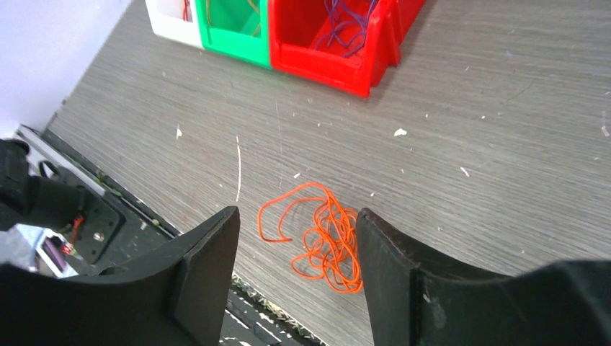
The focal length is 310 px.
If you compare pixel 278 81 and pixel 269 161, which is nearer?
pixel 269 161

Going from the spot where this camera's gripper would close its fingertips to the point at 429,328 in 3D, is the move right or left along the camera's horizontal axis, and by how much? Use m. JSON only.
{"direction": "right", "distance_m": 0.030}

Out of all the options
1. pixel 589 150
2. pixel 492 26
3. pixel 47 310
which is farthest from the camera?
pixel 492 26

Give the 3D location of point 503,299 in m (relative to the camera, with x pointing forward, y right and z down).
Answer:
(0.046, 0.030, 0.018)

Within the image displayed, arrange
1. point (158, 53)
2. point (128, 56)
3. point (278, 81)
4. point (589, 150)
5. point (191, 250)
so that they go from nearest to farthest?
point (191, 250)
point (589, 150)
point (278, 81)
point (158, 53)
point (128, 56)

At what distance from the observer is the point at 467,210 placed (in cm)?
24.1

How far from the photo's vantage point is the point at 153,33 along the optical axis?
0.517 metres

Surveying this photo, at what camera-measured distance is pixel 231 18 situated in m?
0.401

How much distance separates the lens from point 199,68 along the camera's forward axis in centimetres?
43.5

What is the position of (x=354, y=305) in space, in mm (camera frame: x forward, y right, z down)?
(252, 42, 105)

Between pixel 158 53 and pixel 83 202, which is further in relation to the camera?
pixel 158 53

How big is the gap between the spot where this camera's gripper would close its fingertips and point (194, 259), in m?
0.068

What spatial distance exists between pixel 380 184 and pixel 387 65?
0.122 meters

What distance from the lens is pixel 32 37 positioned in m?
0.567

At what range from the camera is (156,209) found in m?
0.379

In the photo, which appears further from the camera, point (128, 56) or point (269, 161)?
point (128, 56)

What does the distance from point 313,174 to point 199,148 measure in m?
0.160

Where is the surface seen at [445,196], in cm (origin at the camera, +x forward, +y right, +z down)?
(25.1, 11.6, 1.6)

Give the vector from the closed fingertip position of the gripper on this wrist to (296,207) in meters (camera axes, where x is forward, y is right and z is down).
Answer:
(0.153, -0.002, 0.012)

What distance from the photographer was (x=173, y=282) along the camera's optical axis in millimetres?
74

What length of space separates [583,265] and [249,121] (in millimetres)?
350

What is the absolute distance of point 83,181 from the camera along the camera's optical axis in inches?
17.86

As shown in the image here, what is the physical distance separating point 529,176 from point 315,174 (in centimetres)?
17.4

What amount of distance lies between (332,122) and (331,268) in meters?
0.143

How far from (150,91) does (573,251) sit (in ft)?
1.689

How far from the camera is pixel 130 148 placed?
0.440m

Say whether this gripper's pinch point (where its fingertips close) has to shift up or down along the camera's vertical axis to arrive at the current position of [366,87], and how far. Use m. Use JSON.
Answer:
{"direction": "up", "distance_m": 0.097}
